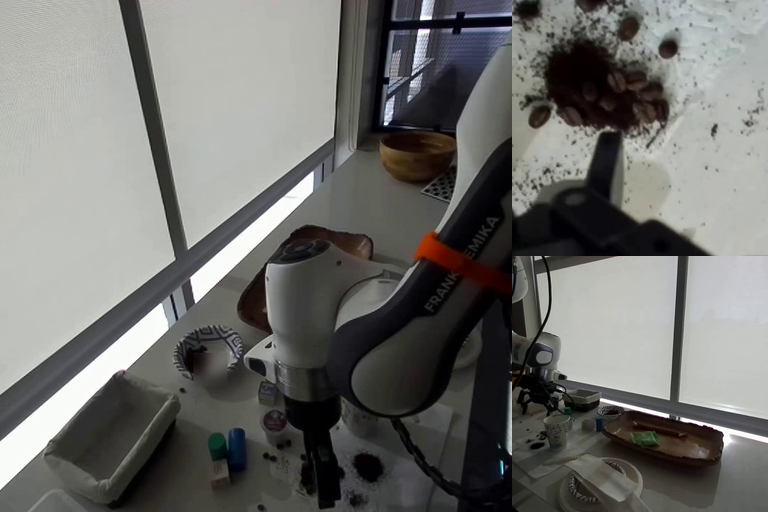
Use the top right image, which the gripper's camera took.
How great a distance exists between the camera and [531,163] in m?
0.227

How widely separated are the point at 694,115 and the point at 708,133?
13mm

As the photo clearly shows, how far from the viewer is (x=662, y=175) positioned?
9.59 inches

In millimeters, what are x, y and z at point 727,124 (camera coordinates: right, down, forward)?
(43, -2, 241)

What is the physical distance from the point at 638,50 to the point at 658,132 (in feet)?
0.133

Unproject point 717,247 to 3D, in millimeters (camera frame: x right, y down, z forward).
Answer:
(41, 63, 266)

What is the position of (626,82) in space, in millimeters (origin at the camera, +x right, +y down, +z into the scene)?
(-6, -20, 219)

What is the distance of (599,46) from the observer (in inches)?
8.40

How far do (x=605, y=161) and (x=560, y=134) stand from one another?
89 millimetres

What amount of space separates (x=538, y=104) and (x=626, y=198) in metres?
0.064

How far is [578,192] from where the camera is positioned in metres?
0.121

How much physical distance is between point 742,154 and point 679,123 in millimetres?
38

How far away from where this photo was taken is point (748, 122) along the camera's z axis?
0.243m

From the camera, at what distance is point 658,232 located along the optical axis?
3.81 inches

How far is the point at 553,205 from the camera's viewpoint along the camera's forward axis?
4.59 inches

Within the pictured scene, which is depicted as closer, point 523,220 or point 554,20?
point 523,220

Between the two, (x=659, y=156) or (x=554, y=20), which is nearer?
(x=554, y=20)

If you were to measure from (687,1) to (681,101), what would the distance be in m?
0.046

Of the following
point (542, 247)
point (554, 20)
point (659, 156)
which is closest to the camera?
point (542, 247)

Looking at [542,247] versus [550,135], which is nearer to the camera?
[542,247]

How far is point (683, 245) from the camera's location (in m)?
0.093

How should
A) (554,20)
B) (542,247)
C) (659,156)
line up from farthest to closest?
1. (659,156)
2. (554,20)
3. (542,247)

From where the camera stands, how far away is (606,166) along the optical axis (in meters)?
0.137
